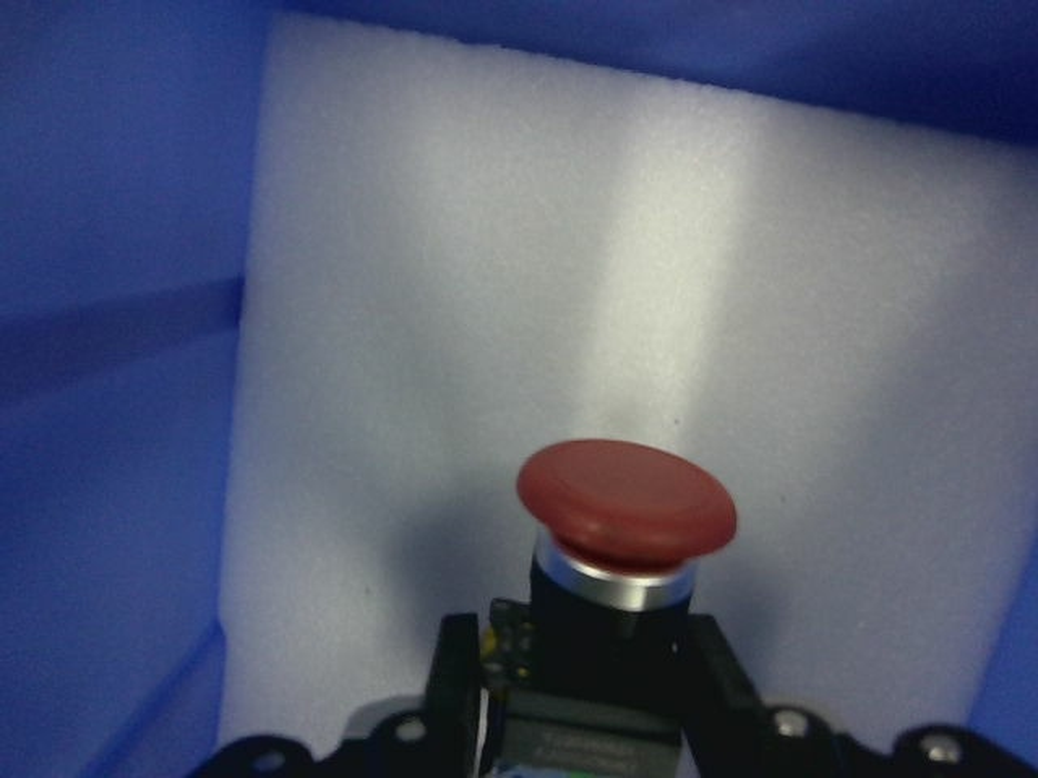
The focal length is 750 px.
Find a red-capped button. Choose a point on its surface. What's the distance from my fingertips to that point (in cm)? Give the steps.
Where the fingertips would meet: at (577, 660), depth ≈ 16.0 cm
Red-capped button: at (625, 506), depth ≈ 13.2 cm
Ahead = object depth - fingertip depth = 13.2 - 16.0 = -2.8 cm
Right of the fingertips ≈ 0.6 cm
Down from the fingertips ≈ -3.7 cm
Straight-line distance = √(ahead² + right² + down²) = √((-2.8)² + 0.6² + (-3.7)²) = 4.7 cm
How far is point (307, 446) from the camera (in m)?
0.17
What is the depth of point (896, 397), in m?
0.16
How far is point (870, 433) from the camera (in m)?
0.16
